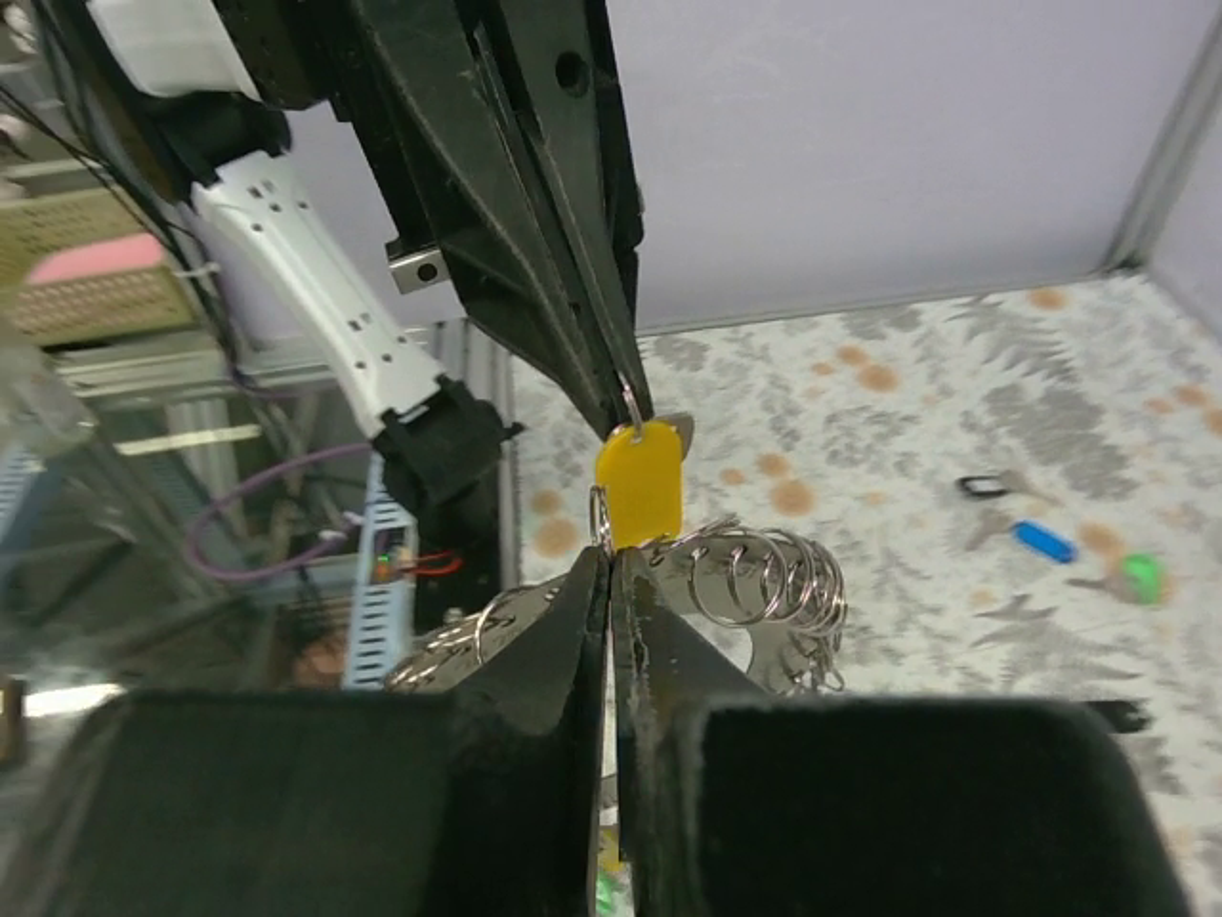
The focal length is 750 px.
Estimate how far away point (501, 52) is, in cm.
16.7
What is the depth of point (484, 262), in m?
0.195
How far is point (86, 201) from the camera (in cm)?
97.2
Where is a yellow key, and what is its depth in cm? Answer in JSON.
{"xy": [638, 467], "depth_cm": 17.2}
